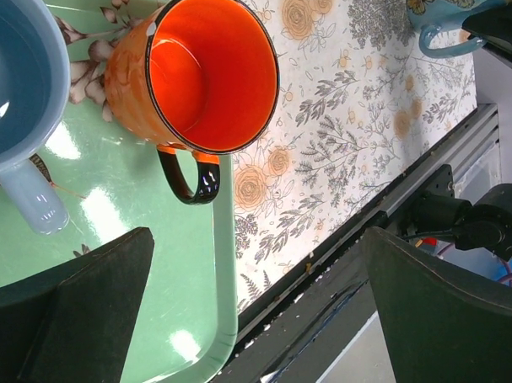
**Question:** If you removed whichever of the handle at [25, 185] or the orange mug at [192, 80] is further right in the image, which would remain?
**Answer:** The handle.

**Question:** If the orange mug at [192, 80] were exchanged with the handle at [25, 185], would the orange mug at [192, 80] have to travel leftward in the camera's view?
**Answer:** Yes.

